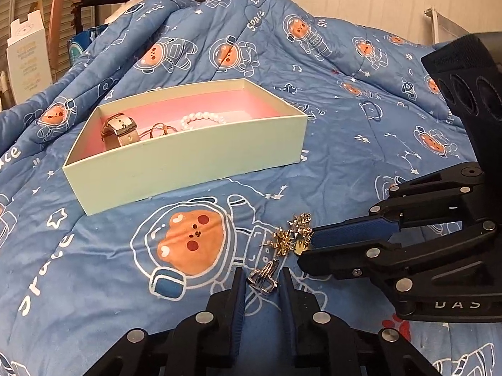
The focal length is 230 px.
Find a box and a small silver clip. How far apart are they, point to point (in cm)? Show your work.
Box: pixel (262, 134), depth ≈ 16.9 cm
Small silver clip: pixel (258, 277), depth ≈ 12.0 cm
Offset across the image ≈ 9.6 cm
Depth offset = 16.9 − 12.0 = 4.9 cm
Distance = √(offset across the image² + depth offset²) = √(9.6² + 4.9²) = 10.8 cm
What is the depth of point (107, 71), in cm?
25.6
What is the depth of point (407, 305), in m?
0.071
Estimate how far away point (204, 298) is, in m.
0.109
